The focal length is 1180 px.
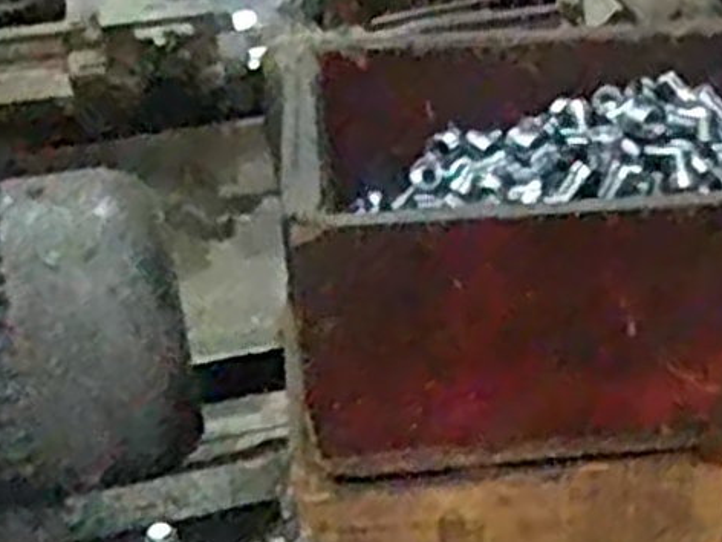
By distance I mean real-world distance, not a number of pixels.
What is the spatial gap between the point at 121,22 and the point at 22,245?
0.616 meters

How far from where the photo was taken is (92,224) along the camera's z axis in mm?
688

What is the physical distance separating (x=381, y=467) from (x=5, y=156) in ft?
2.781

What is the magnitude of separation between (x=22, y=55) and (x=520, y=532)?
3.106 ft

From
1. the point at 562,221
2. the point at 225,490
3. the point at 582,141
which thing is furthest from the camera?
the point at 225,490

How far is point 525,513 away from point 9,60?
947 mm

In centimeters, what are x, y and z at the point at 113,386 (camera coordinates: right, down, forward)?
(-13.8, 6.5, 67.1)

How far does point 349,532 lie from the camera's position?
0.665 metres

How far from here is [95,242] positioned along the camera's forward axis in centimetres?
67.7

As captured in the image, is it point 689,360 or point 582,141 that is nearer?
point 689,360

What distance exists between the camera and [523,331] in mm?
609

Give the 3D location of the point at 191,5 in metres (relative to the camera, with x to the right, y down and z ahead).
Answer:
(-0.174, -0.274, 1.251)

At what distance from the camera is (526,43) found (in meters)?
0.779

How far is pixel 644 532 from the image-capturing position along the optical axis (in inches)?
26.64

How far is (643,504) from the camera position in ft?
2.179

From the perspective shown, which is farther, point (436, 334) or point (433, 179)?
point (433, 179)

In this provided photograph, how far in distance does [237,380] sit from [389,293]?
50.5 cm

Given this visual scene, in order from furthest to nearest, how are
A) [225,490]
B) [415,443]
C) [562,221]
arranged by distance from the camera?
[225,490], [415,443], [562,221]

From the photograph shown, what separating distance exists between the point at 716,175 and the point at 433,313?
21.3 cm

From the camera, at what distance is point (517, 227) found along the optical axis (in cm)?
57.5

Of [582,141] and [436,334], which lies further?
[582,141]

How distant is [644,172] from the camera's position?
69.6 cm

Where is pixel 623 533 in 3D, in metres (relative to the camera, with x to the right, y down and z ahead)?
(0.153, 0.153, 0.676)
